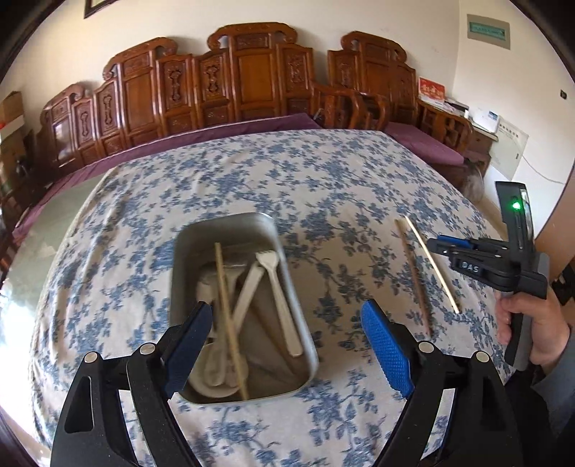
Of the metal tray near (187, 252) and the flowered cloth near (252, 172), the lower depth value goes to the metal tray.
Of point (455, 157) and point (456, 313), the lower depth value goes to point (456, 313).
Of point (315, 74) and point (242, 204), the lower depth value goes to point (242, 204).
Of point (219, 198) and point (194, 140), the lower depth value goes to point (219, 198).
